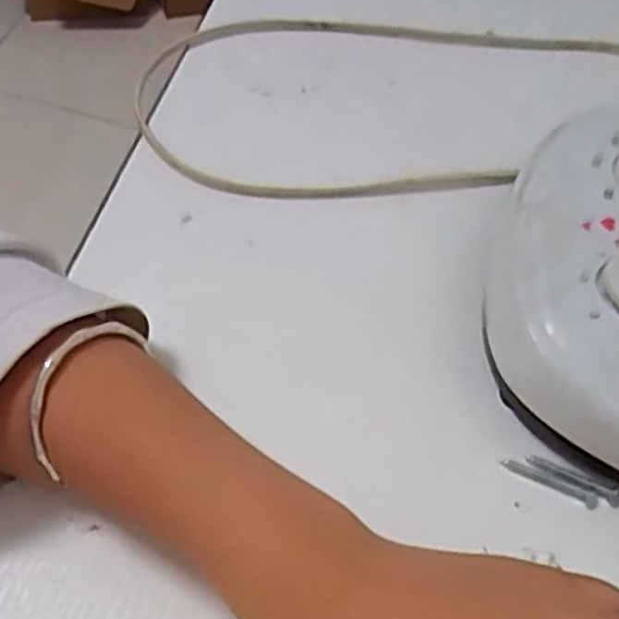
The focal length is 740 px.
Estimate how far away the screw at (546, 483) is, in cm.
28.2
